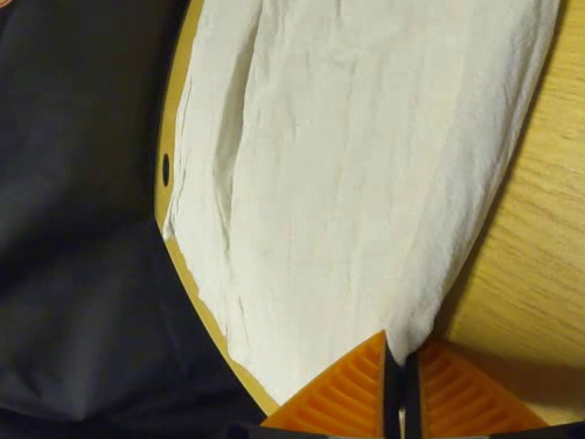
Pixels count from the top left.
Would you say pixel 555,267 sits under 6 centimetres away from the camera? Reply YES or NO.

NO.

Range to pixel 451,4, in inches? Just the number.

4.2

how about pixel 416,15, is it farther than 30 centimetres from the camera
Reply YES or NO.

NO.

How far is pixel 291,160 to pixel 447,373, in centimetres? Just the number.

14.8

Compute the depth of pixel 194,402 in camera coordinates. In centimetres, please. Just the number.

78.7

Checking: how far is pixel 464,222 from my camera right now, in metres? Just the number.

0.109

